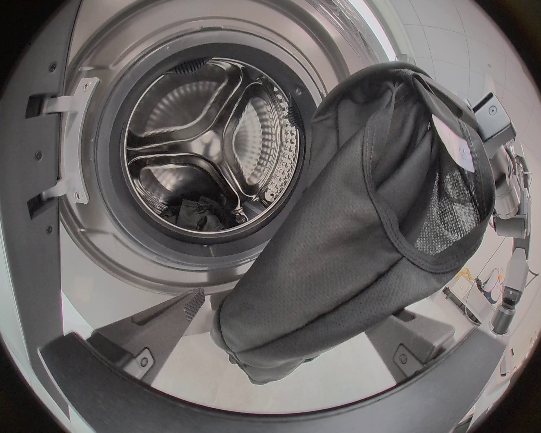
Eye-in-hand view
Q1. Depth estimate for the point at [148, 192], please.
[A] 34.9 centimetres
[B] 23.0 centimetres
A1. [A] 34.9 centimetres

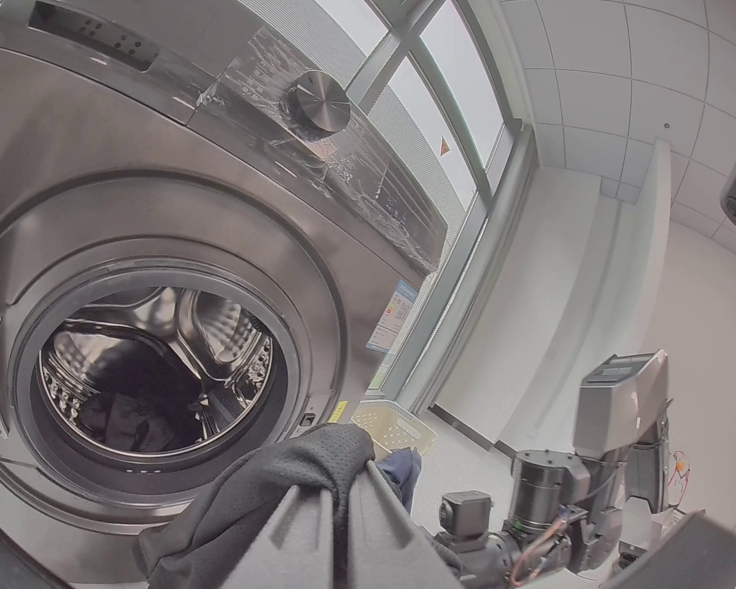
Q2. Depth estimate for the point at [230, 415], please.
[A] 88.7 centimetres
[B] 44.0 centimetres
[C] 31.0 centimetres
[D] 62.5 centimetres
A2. [B] 44.0 centimetres

